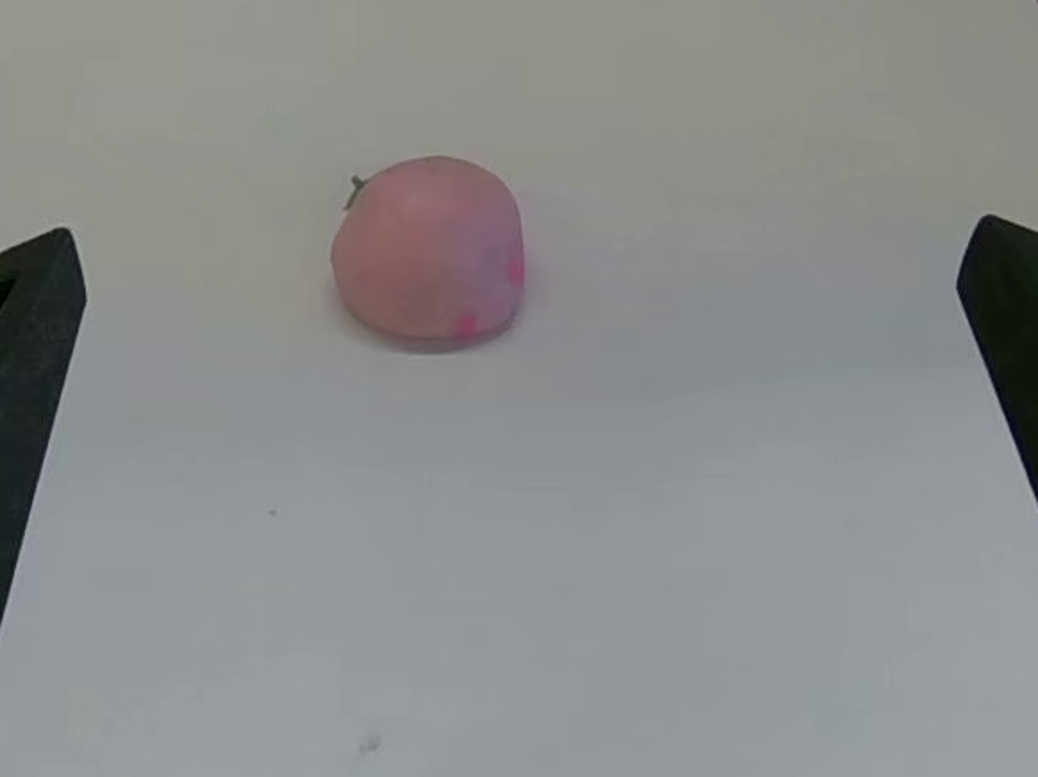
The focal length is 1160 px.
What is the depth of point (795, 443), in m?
0.338
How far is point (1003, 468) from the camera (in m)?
0.330
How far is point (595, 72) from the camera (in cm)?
48.3
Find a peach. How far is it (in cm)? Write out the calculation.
Position in the image: (431, 233)
Opposite edges: (331, 248), (522, 248)
Size in pixels = 522 - 331 = 191 px
Real size ≈ 5.9 cm
Distance from the camera = focal length * real size / size in pixels = 1160 * 5.9 / 191 = 35.8 cm
